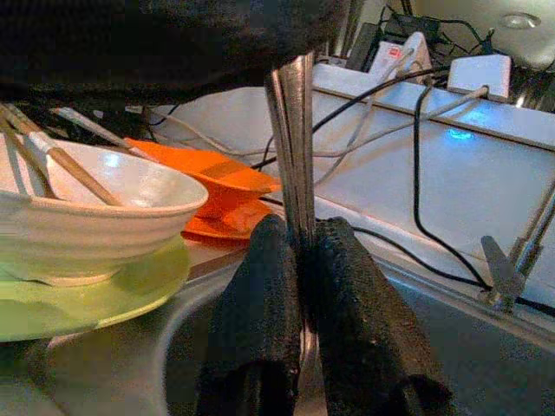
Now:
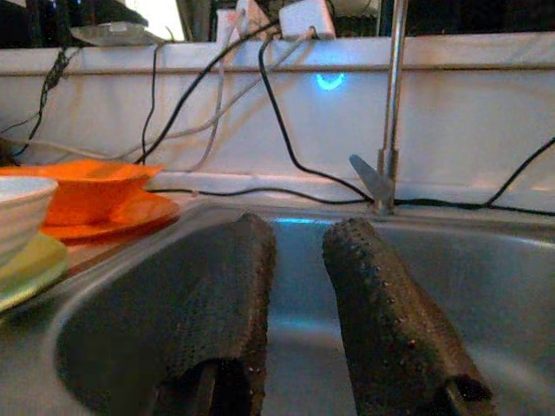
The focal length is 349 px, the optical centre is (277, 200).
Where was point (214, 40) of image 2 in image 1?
[368, 69]
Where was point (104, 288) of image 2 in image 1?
[209, 300]
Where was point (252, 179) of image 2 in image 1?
[361, 219]
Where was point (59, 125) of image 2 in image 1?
[197, 108]
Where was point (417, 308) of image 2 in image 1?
on the gripper
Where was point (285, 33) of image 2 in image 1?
[452, 84]
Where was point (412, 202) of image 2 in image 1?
[533, 305]
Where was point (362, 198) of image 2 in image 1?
[476, 280]
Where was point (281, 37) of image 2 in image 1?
[443, 86]
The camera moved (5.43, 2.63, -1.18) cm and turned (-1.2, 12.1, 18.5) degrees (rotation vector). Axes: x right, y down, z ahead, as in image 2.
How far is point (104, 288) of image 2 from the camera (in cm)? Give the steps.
In image 1: (209, 300)
Lens distortion: small
With the camera's turn undone = (209, 300) rotated by (1.2, -12.1, -18.5) degrees = (167, 327)
Parallax in x = 167 - 104 = 63 px
Pixels from centre = 167 - 277 = -110 px
Depth = (focal length × move right - pixels from centre × move ahead) / parallax = (349 × 5.43 - (-110) × (-1.18)) / 63 = (1895.07 - 129.8) / 63 = 1765.27 / 63 = 28.0 cm
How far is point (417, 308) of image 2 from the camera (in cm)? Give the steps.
In image 1: it moves with the camera, so can't triangulate
Depth ≈ 6.3 cm
